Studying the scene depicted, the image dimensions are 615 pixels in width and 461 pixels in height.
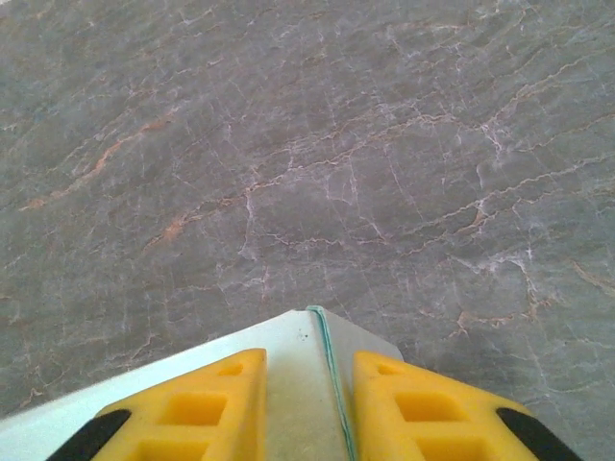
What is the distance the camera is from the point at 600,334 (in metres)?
0.155

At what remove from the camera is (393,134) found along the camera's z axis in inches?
8.66

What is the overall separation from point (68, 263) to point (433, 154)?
11.00 inches

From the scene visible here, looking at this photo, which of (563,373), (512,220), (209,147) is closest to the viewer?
(563,373)

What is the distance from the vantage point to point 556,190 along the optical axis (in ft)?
0.584

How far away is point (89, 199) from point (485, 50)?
308 mm

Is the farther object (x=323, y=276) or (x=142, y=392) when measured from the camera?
(x=323, y=276)

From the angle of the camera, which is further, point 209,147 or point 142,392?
point 209,147

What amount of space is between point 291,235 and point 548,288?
0.133 m

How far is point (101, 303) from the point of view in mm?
265

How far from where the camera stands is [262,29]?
0.293 metres

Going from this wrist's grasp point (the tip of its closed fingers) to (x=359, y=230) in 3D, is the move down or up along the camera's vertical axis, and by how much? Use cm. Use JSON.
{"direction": "up", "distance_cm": 3.4}

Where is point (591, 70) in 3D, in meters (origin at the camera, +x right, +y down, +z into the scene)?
(0.143, -0.080, 0.189)

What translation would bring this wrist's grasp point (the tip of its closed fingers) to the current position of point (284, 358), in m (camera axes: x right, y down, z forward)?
(-0.007, -0.002, 0.001)

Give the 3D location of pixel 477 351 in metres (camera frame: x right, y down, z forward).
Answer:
(0.075, 0.056, 0.169)

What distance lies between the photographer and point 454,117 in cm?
20.9

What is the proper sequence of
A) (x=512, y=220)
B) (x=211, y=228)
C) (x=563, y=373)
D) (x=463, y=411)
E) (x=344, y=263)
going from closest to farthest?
(x=463, y=411), (x=563, y=373), (x=512, y=220), (x=344, y=263), (x=211, y=228)

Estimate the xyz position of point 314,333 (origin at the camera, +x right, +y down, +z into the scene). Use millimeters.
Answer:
(1, 27, 95)

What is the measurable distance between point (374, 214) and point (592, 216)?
101mm

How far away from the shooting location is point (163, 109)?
0.307 meters

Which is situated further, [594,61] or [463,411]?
[594,61]

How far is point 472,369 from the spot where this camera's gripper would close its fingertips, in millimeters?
107

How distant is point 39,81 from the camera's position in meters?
0.401

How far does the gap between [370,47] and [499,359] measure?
0.659 ft

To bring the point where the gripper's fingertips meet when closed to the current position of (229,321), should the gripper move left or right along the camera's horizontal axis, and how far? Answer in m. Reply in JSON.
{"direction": "left", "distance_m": 0.049}

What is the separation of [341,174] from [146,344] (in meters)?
0.164

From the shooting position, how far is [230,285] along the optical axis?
0.229m
